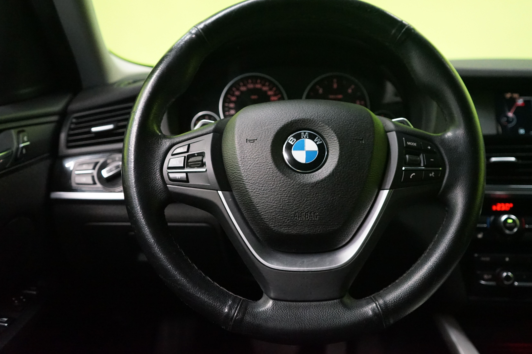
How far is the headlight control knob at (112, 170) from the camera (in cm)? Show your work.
Opposite edges: (101, 175), (121, 164)
Real span ~ 3.1 cm
Span in the image = sqrt((121 - 101)**2 + (175 - 164)**2) = 23 px
Focal length ~ 500 px
Distance from the camera = focal length * real span / span in the image = 500 * 3.1 / 23 = 67.4 cm
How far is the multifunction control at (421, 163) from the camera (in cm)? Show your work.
Opposite edges: (400, 132), (400, 187)
Real span ~ 5.7 cm
Span in the image = 187 - 132 = 55 px
Distance from the camera = focal length * real span / span in the image = 500 * 5.7 / 55 = 51.8 cm
